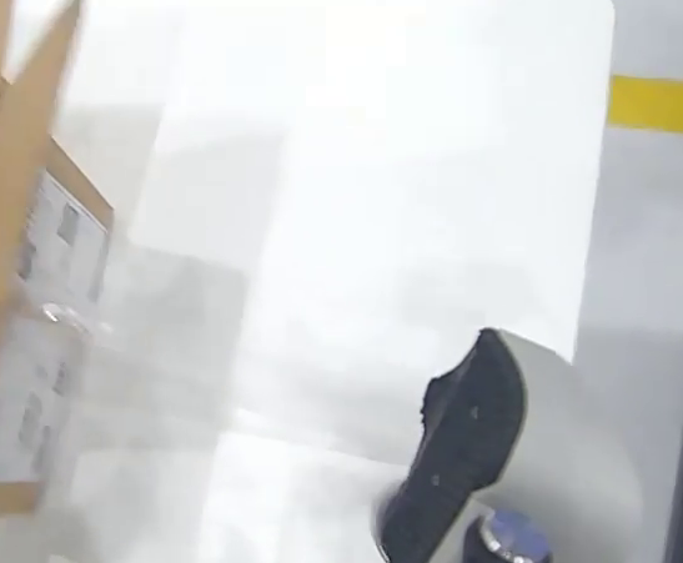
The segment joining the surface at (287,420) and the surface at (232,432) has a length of 3.8cm.
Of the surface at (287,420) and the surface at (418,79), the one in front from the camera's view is the surface at (287,420).
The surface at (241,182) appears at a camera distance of 44.4cm.
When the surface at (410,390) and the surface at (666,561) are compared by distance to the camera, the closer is the surface at (410,390).
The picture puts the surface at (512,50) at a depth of 46.2cm.
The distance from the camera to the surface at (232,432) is 39.0cm.
